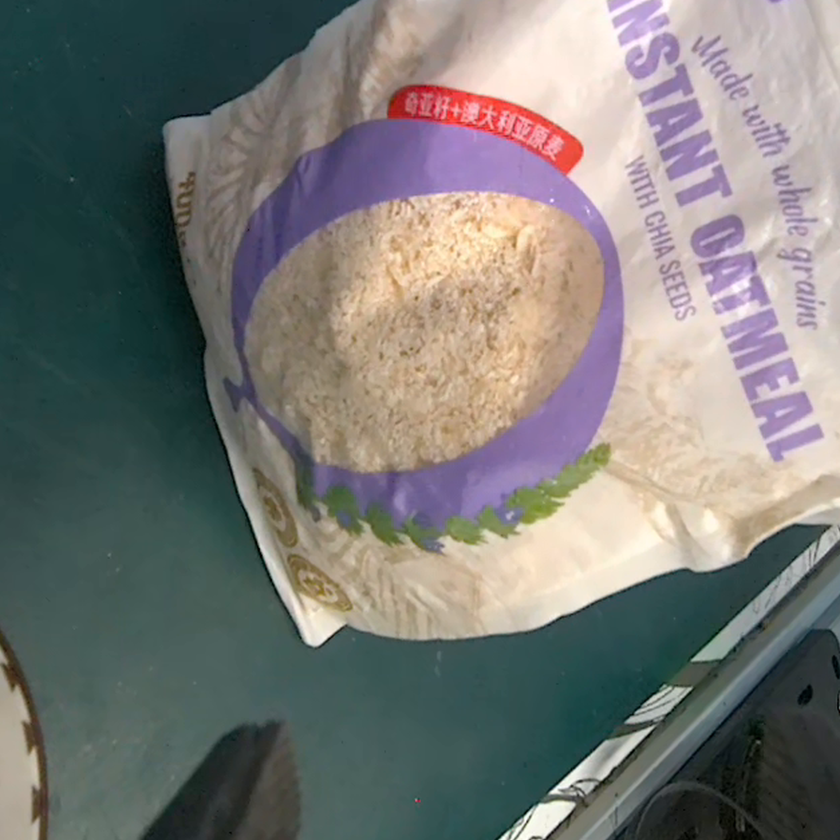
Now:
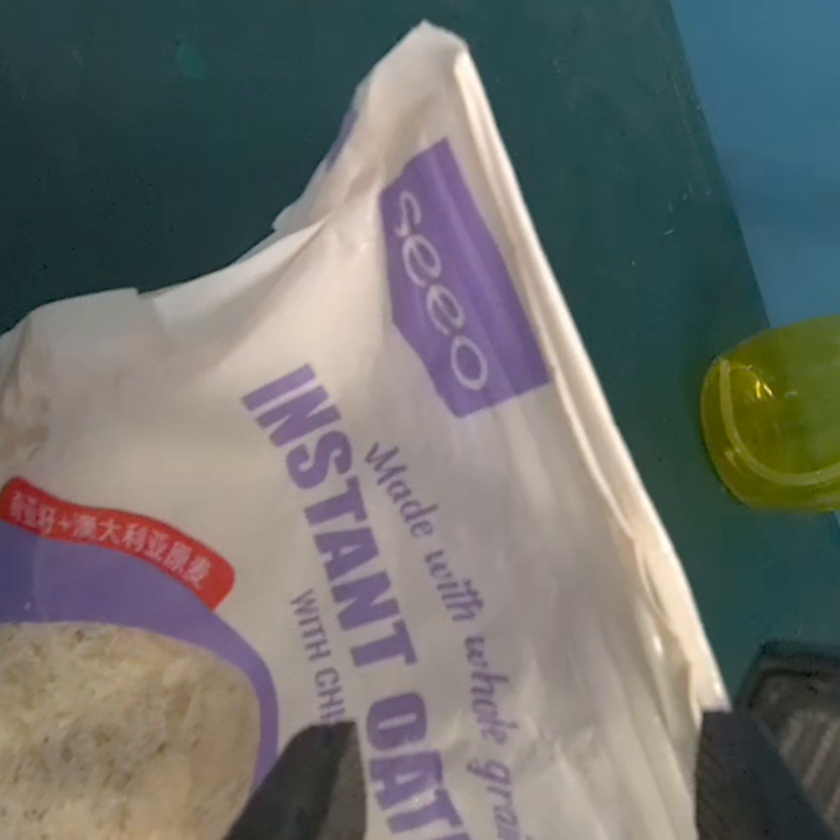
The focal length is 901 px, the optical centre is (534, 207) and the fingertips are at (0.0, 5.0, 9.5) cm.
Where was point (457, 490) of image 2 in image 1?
[770, 58]
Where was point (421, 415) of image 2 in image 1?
[741, 8]
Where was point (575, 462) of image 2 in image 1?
out of view
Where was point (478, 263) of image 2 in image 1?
out of view
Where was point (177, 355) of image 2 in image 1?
out of view
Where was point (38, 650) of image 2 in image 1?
[421, 219]
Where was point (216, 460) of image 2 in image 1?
[574, 57]
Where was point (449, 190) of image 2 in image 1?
out of view
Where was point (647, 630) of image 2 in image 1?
out of view
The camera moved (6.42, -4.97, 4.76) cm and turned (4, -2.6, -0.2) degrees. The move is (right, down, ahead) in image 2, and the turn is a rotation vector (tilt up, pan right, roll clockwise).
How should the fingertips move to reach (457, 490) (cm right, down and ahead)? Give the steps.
Same point in image 1: (770, 58)
Lens distortion: small, but non-square pixels can throw off triangulation
Estimated depth: about 12.4 cm
Right of the camera: about -1.1 cm
Down from the camera: about 3.6 cm
Offset = (right, down, depth) - fingertips = (-1.1, 3.6, 12.4) - (0.0, 5.0, 9.5) = (-1.1, -1.4, 2.9) cm
Would the fingertips close on that exact spot? no
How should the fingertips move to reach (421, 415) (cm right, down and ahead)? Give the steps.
Same point in image 1: (741, 8)
Lens distortion: small
With the camera's turn undone = (741, 8) rotated by (-4, 2.6, 0.2) degrees = (782, 72)
Shift in x = 782 - 421 = 361 px
Pixels from centre = 782 - 534 = 248 px
Depth = (focal length * move right - pixels from centre * move ahead) / shift = (901 * 6.42 - 248 * 4.76) / 361 = (5784.42 - 1180.48) / 361 = 4603.94 / 361 = 12.8 cm
Right of the camera: about -1.6 cm
Down from the camera: about 2.7 cm
Offset = (right, down, depth) - fingertips = (-1.6, 2.7, 12.8) - (0.0, 5.0, 9.5) = (-1.6, -2.3, 3.3) cm
Would the fingertips close on that exact spot? no
